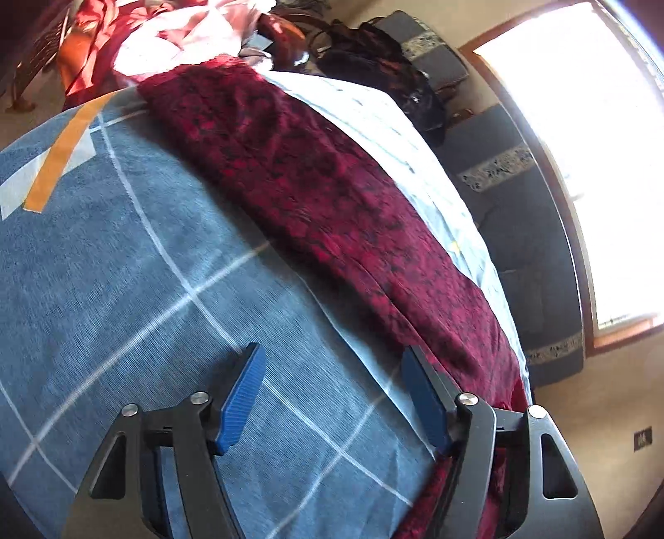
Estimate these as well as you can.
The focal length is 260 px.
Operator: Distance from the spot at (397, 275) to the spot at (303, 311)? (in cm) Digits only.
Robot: 8.1
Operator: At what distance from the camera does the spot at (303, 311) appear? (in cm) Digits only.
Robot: 15.2
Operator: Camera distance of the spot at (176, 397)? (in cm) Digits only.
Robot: 9.4
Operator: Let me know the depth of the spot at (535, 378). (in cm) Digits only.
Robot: 111.2
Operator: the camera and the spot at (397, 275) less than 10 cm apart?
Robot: No
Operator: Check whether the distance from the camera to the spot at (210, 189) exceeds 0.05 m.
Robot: Yes
